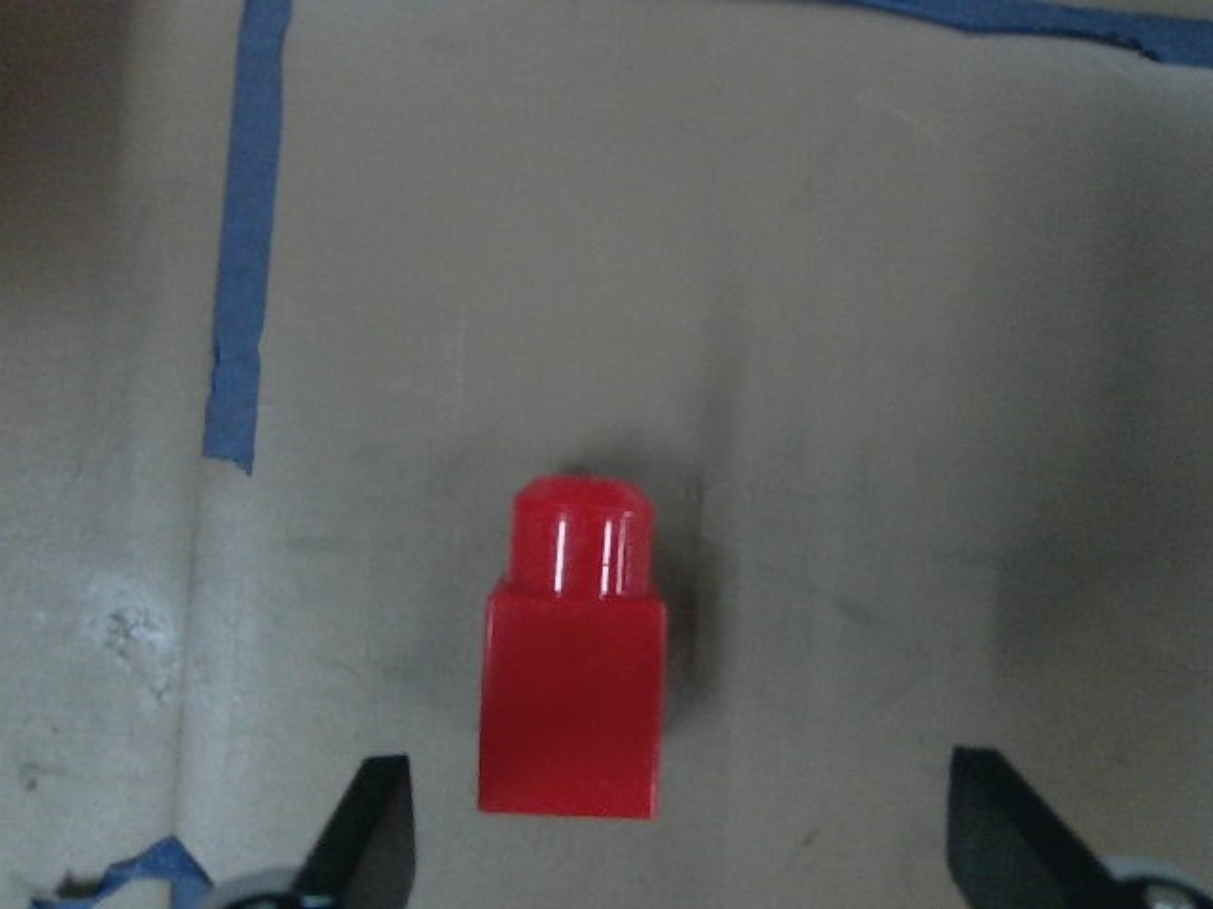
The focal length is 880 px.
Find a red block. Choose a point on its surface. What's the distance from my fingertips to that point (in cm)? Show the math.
Where the fingertips would meet: pixel (675, 771), depth ~ 16.0 cm
Red block: pixel (575, 635), depth ~ 15.2 cm
Ahead = object depth - fingertip depth = 15.2 - 16.0 = -0.8 cm
Right of the fingertips ~ -1.8 cm
Down from the fingertips ~ -2.6 cm
Distance = sqrt(ahead**2 + right**2 + down**2) = sqrt((-0.8)**2 + (-1.8)**2 + (-2.6)**2) = 3.3 cm
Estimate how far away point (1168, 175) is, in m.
0.185
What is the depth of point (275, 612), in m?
0.180
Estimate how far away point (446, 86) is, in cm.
18.0
